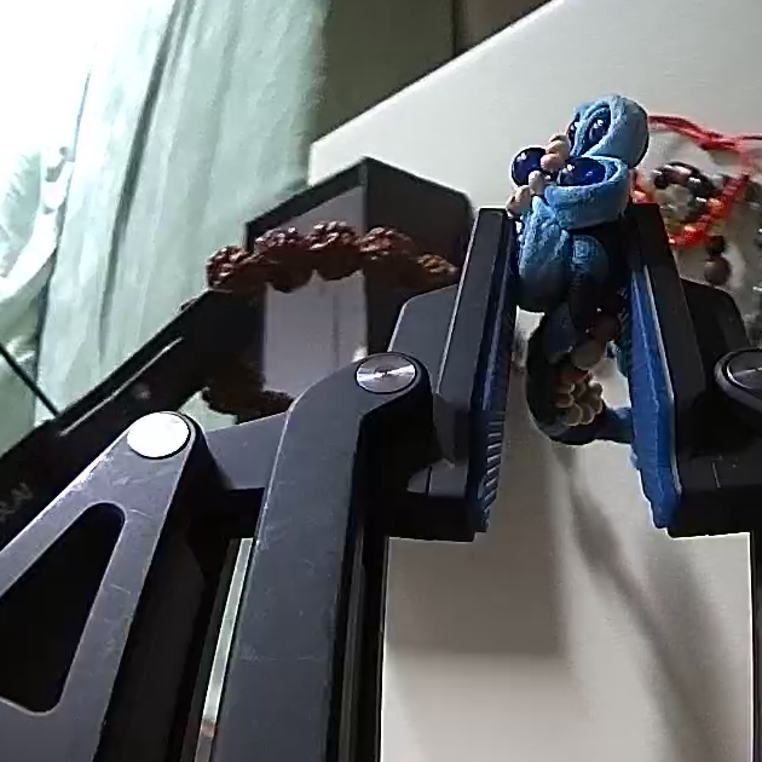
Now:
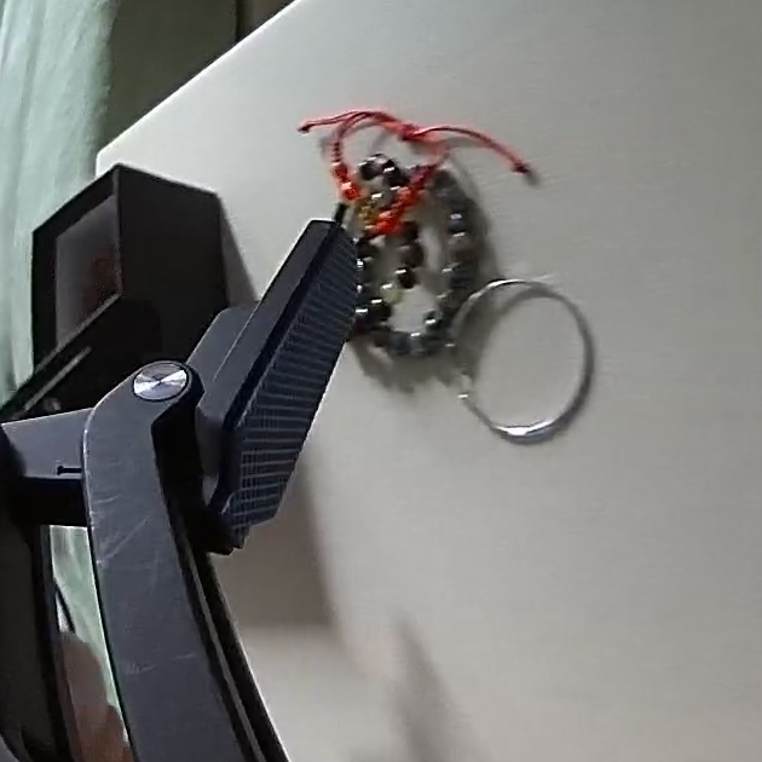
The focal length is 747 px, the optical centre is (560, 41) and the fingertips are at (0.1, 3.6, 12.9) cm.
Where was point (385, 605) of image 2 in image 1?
[627, 638]
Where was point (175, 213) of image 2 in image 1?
[424, 211]
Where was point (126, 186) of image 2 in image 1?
[374, 180]
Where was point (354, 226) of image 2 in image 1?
[651, 239]
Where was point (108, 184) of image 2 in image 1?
[353, 176]
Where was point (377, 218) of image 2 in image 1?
[680, 231]
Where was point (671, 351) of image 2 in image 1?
out of view
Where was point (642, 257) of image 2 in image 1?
out of view
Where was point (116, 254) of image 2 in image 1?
[359, 248]
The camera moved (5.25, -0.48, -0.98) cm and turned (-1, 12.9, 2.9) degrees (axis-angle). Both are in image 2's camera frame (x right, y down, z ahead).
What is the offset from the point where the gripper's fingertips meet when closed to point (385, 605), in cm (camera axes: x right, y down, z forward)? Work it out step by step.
In image 1: (627, 638)
Lens distortion: too large to triangulate
Depth ≈ 20.5 cm
Right of the camera ≈ -6.3 cm
Down from the camera ≈ 20.2 cm
Offset = (right, down, depth) - fingertips = (-6.3, 20.2, 20.5) - (0.1, 3.6, 12.9) = (-6.4, 16.6, 7.6) cm
Between the fingers? no
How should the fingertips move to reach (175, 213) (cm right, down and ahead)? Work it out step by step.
In image 1: (424, 211)
Lens distortion: too large to triangulate
Depth ≈ 29.9 cm
Right of the camera ≈ -17.4 cm
Down from the camera ≈ 7.8 cm
Offset = (right, down, depth) - fingertips = (-17.4, 7.8, 29.9) - (0.1, 3.6, 12.9) = (-17.5, 4.2, 17.0) cm
Between the fingers? no
